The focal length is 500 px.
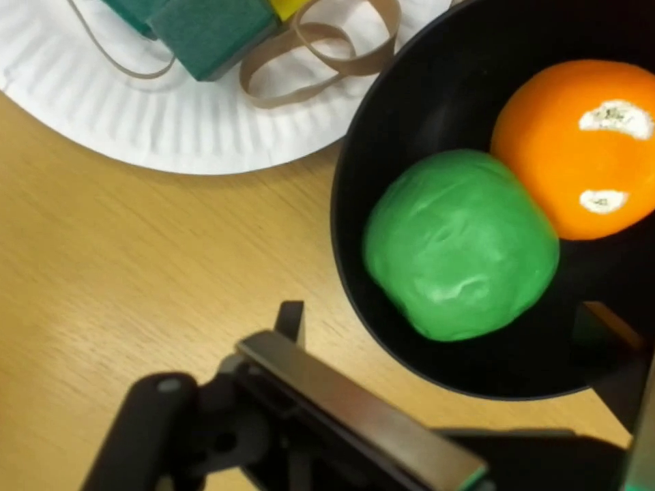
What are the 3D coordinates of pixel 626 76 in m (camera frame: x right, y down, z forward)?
(0.112, -0.064, 0.184)

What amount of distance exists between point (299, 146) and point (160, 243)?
0.087 metres

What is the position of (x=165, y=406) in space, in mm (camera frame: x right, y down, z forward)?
(-30, 30, 96)

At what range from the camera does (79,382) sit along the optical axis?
277mm

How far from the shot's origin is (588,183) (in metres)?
0.191

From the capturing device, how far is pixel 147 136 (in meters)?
0.229

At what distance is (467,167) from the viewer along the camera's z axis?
18.9 centimetres

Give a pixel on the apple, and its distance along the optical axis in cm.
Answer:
(460, 245), 18.4 cm

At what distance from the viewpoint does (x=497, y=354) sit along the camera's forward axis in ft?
0.851

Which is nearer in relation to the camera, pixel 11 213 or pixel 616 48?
pixel 616 48

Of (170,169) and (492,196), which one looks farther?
(170,169)

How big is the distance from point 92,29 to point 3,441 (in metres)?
0.227

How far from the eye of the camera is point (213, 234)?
10.06 inches

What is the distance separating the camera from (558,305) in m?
0.268

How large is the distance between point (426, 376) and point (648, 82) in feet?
0.471

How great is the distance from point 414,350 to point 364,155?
0.090 m

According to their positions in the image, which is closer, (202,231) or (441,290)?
(441,290)

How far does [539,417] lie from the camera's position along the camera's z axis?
303 mm
